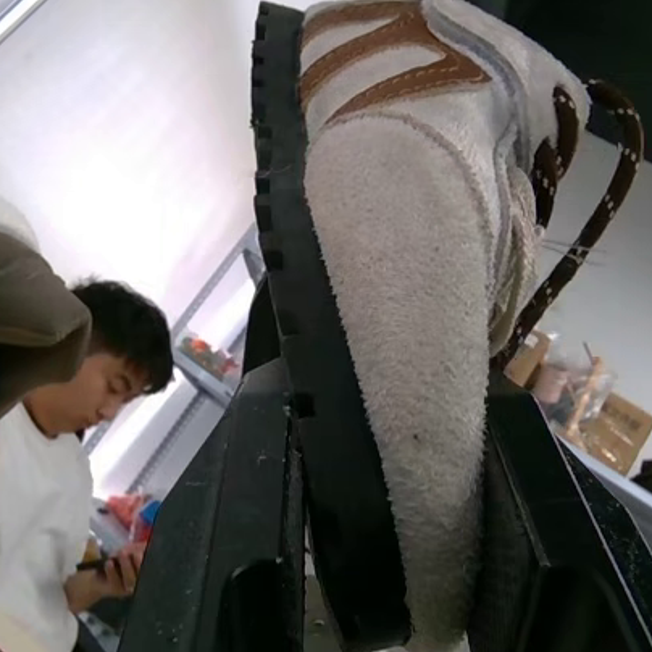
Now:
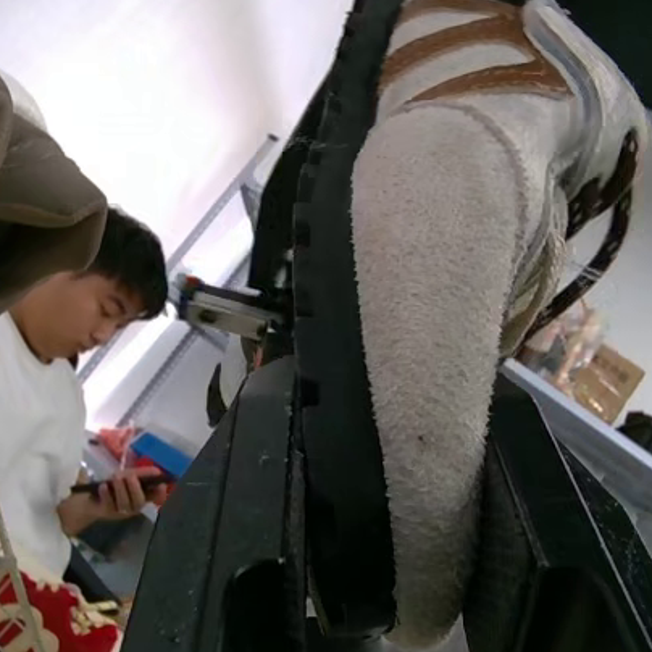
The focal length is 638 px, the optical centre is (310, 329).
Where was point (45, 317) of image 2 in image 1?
[52, 395]
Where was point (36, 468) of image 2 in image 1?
[42, 546]
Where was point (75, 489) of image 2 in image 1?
[81, 567]
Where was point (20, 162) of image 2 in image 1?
[5, 285]
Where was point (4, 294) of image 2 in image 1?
out of view
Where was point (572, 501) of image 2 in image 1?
on the gripper
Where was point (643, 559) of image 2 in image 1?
on the gripper
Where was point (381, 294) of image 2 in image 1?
moved
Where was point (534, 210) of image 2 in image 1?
moved
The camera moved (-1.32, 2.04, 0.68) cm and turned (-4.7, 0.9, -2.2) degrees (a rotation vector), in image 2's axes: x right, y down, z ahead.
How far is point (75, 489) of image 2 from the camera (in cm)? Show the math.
Same point in image 1: (81, 567)
Lens distortion: small
Without the rotation = (81, 567) rotated by (4.7, -0.9, 2.2) degrees = (68, 501)
Shift in y = 501 - 489 = 12 px
Pixels from centre = 501 - 329 = 172 px
Depth = (focal length * move down - pixels from centre * move ahead) / shift = (638 * 2.04 - 172 * 0.68) / 12 = (1301.52 - 116.96) / 12 = 1184.56 / 12 = 98.7 cm
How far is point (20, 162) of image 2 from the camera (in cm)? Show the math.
Same point in image 1: (5, 285)
Lens distortion: small
Without the rotation = (5, 285) rotated by (4.7, -0.9, 2.2) degrees = (-8, 219)
Shift in y = 219 - 162 = 57 px
Pixels from centre = 219 - 329 = -110 px
Depth = (focal length * move down - pixels from centre * move ahead) / shift = (638 * 2.04 - (-110) * 0.68) / 57 = (1301.52 - (-74.8)) / 57 = 1376.32 / 57 = 24.1 cm
